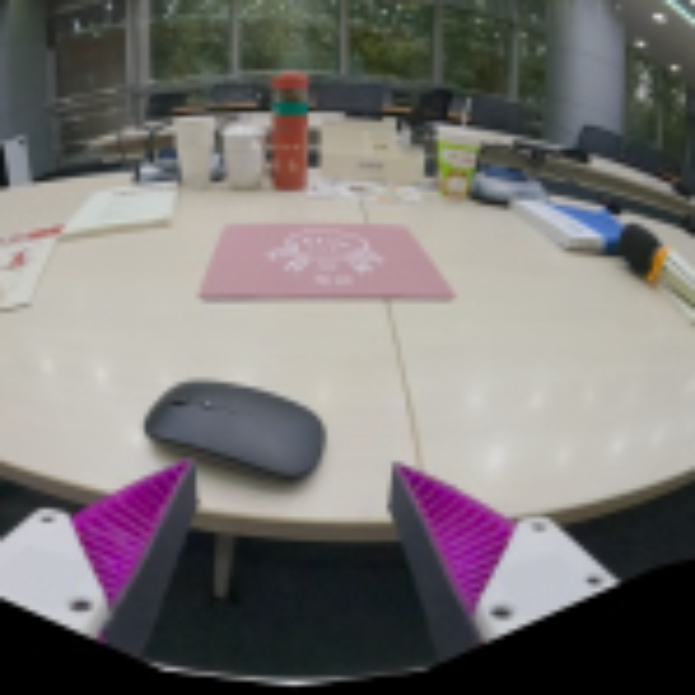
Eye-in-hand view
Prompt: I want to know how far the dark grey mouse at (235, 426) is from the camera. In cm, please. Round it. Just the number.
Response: 23

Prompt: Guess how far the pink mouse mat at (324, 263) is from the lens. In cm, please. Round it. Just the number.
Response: 46

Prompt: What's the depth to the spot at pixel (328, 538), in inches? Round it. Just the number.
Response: 8

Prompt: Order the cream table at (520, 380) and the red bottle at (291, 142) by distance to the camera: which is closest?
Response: cream table

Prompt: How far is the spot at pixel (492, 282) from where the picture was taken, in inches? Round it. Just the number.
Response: 18

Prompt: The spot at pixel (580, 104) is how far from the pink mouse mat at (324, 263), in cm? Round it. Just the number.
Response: 432

